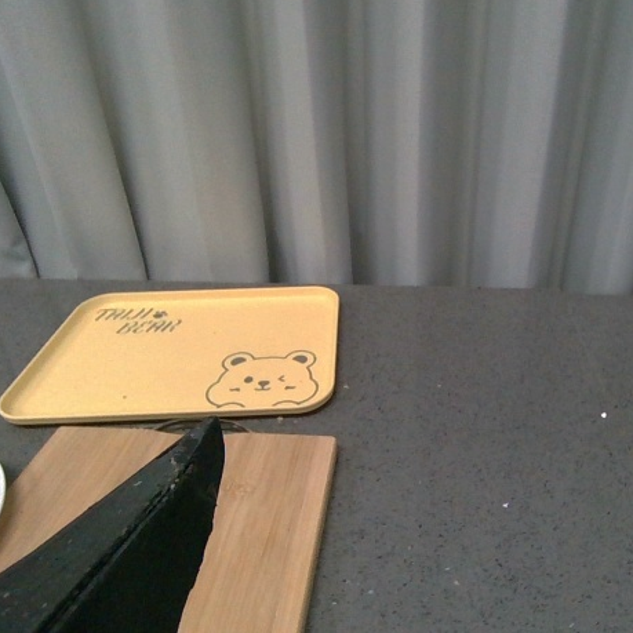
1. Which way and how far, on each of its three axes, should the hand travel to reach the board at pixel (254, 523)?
Left: 10.0 centimetres, down: 23.7 centimetres, forward: 16.8 centimetres.
